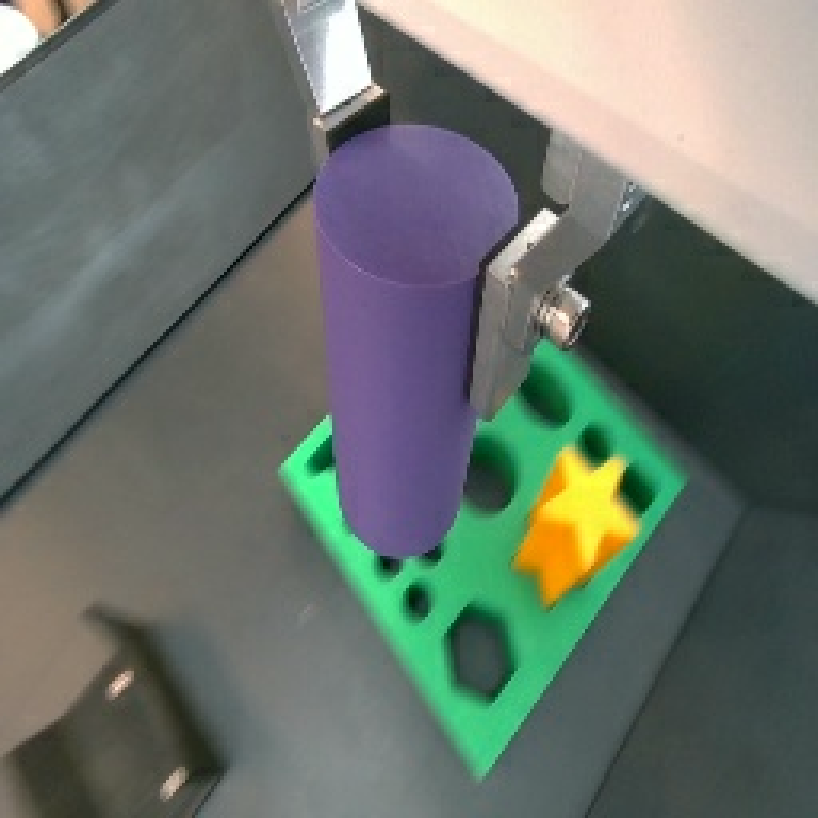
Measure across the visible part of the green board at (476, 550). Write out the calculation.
Actual size ≈ 24.3 cm
Edges: (371, 619), (647, 439)
Size in pixels = √((647 - 371)² + (619 - 439)²) = 330 px
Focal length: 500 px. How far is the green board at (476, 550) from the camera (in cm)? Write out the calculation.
Depth = focal length · actual size / size in pixels = 500 · 24.3 / 330 = 36.8 cm
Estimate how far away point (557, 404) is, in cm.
44.0
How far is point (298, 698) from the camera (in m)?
0.40
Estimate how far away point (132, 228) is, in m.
0.49
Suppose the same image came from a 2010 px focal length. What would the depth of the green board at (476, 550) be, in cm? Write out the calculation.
Depth = focal length · actual size / size in pixels = 2010 · 24.3 / 330 = 148.0 cm
